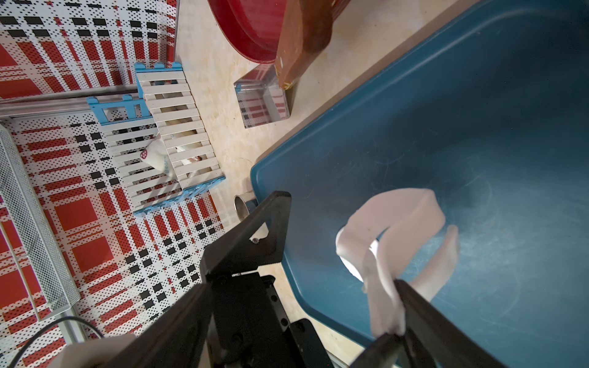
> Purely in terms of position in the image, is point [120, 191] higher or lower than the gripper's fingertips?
Higher.
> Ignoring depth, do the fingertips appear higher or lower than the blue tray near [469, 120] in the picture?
Lower.
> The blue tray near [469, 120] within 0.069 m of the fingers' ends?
No.
